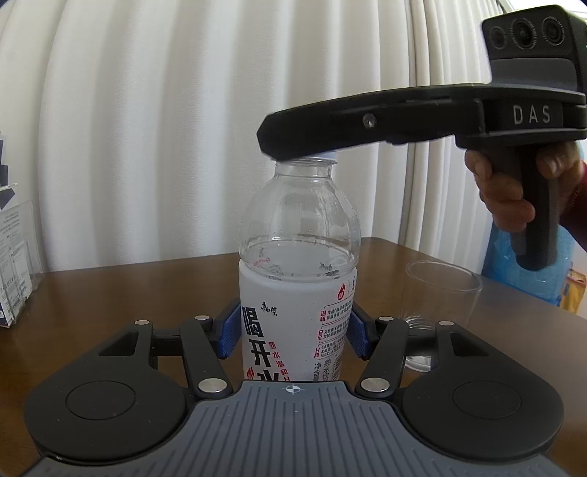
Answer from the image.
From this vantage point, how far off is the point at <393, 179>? 0.707 m
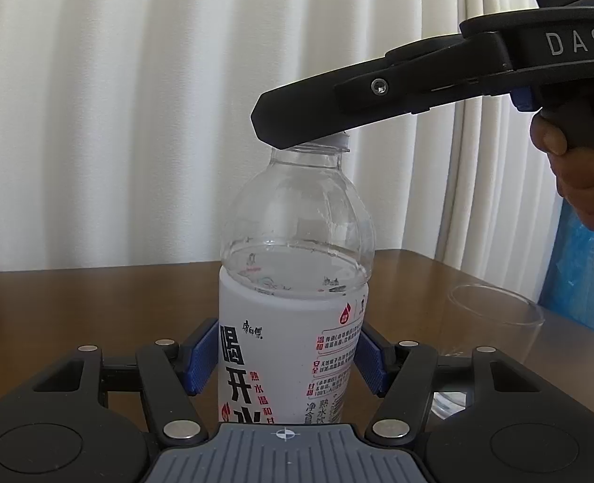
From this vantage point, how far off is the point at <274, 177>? 0.120 m
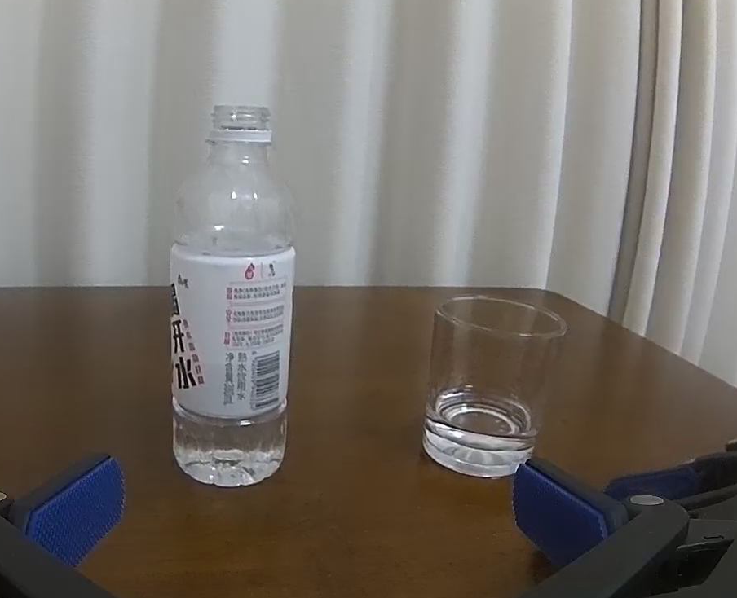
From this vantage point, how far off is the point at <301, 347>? 0.489 m
